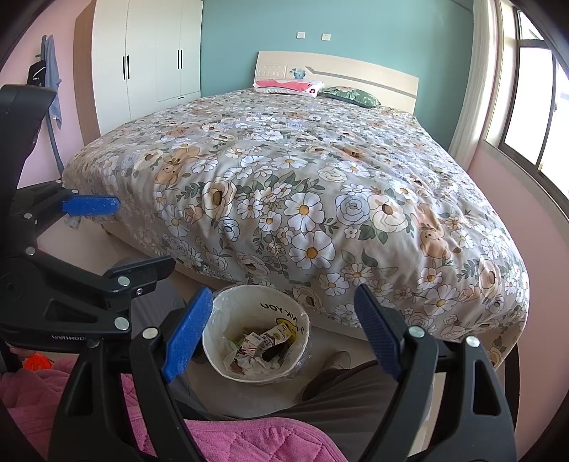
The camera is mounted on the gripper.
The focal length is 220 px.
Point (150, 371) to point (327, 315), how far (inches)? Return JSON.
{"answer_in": 18.7}
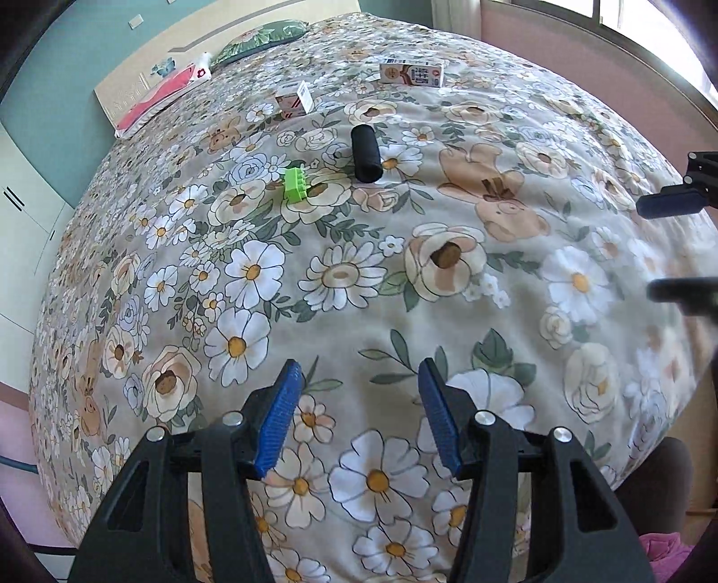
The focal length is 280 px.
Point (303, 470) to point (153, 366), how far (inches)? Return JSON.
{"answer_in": 8.3}
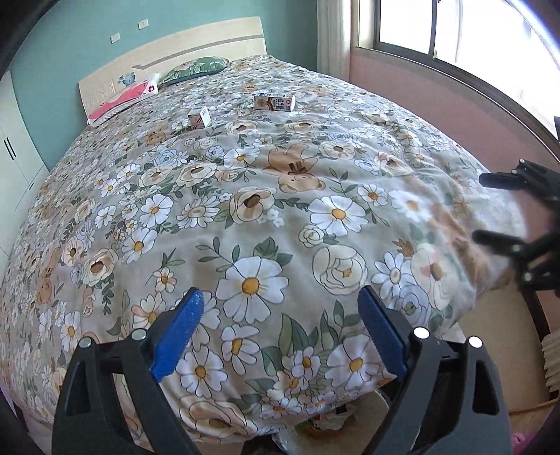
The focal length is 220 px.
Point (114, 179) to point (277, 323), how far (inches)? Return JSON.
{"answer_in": 21.3}
